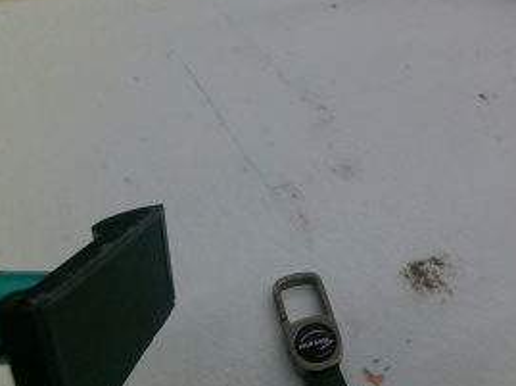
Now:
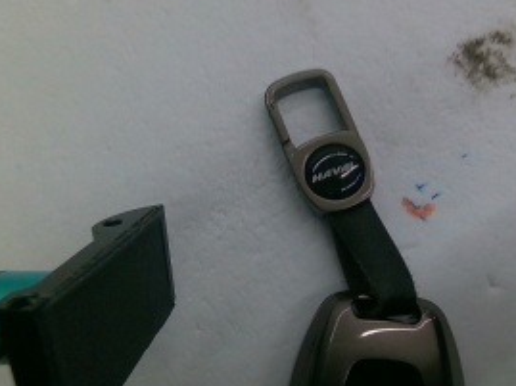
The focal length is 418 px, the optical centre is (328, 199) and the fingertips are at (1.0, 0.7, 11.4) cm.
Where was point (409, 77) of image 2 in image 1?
[372, 283]
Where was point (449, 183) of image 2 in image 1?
[397, 360]
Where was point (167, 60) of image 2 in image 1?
[210, 256]
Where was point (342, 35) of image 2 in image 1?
[329, 251]
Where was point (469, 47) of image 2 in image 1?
[414, 265]
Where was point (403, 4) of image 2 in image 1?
[371, 234]
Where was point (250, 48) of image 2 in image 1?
[267, 254]
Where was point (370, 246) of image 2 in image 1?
out of view
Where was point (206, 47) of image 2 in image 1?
[237, 250]
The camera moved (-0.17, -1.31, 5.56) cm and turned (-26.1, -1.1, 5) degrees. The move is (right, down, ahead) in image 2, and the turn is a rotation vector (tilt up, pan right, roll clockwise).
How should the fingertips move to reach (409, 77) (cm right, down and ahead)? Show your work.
In image 1: (372, 283)
Lens distortion: small
Corrected for the turn = (372, 283) rotated by (26.1, 1.1, -5) degrees = (380, 85)
Disparity in x = 380 - 409 = -29 px
Pixels from centre = 380 - 328 = 52 px
Depth = (focal length * move right - pixels from centre * move ahead) / disparity = (418 * (-0.17) - 52 * 5.56) / (-29) = (-71.06 - 289.12) / (-29) = -360.18 / (-29) = 12.4 cm
Right of the camera = (x - centre x) * depth / focal length = (409 - 328) * 12.4 / 418 = 2.4 cm
Down from the camera = (y - centre y) * depth / focal length = (77 - 199) * 12.4 / 418 = -3.6 cm
Offset = (right, down, depth) - fingertips = (2.4, -3.6, 12.4) - (1.0, 0.7, 11.4) = (1.4, -4.3, 1.0) cm
Between the fingers? no
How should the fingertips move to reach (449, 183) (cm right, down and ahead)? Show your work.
In image 1: (397, 360)
Lens distortion: small
Corrected for the turn = (397, 360) rotated by (26.1, 1.1, -5) degrees = (406, 156)
Disparity in x = 406 - 449 = -43 px
Pixels from centre = 406 - 328 = 78 px
Depth = (focal length * move right - pixels from centre * move ahead) / disparity = (418 * (-0.17) - 78 * 5.56) / (-43) = (-71.06 - 433.68) / (-43) = -504.74 / (-43) = 11.7 cm
Right of the camera = (x - centre x) * depth / focal length = (449 - 328) * 11.7 / 418 = 3.4 cm
Down from the camera = (y - centre y) * depth / focal length = (183 - 199) * 11.7 / 418 = -0.4 cm
Offset = (right, down, depth) - fingertips = (3.4, -0.4, 11.7) - (1.0, 0.7, 11.4) = (2.4, -1.1, 0.3) cm
Between the fingers? maybe
